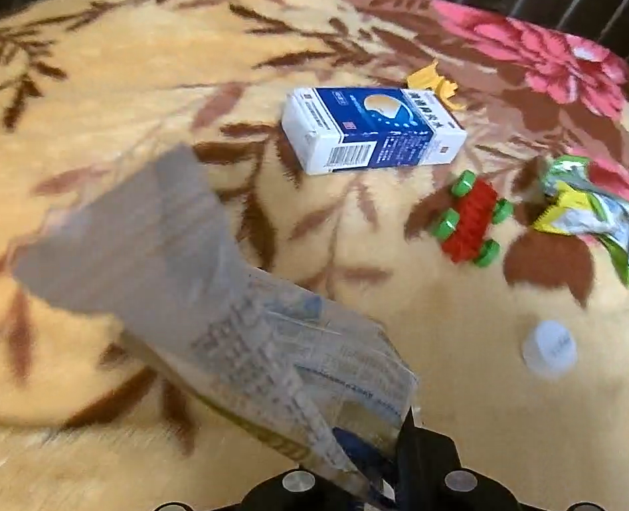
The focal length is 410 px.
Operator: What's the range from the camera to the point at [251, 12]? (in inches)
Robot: 14.2 in
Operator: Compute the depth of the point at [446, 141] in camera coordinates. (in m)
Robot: 0.258 m
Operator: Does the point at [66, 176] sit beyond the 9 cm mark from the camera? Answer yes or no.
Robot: yes
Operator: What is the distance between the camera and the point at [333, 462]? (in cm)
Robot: 7.9 cm
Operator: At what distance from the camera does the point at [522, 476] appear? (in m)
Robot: 0.145 m
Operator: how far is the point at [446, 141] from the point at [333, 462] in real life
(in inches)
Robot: 9.1 in
